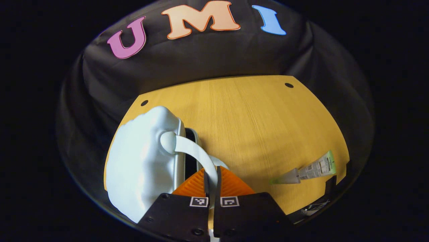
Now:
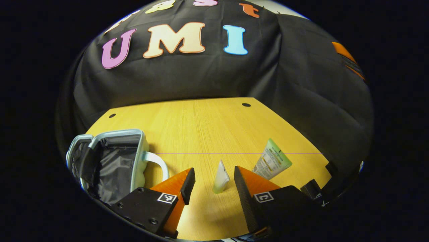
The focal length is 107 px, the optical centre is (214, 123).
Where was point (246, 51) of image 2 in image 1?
[284, 32]
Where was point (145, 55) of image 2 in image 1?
[170, 36]
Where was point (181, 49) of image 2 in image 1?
[212, 27]
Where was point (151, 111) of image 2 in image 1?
[190, 92]
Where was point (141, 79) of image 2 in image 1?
[172, 60]
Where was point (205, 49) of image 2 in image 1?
[241, 27]
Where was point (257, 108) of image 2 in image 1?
[300, 90]
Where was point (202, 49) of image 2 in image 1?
[237, 26]
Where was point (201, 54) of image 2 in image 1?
[237, 32]
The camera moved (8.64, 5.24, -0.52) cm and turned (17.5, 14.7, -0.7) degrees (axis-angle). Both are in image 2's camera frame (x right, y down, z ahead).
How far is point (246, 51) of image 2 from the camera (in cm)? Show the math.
Same point in image 1: (284, 32)
Lens distortion: too large to triangulate
Depth ≈ 49.4 cm
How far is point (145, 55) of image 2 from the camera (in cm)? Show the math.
Same point in image 1: (170, 36)
Lens distortion: too large to triangulate
Depth ≈ 37.7 cm
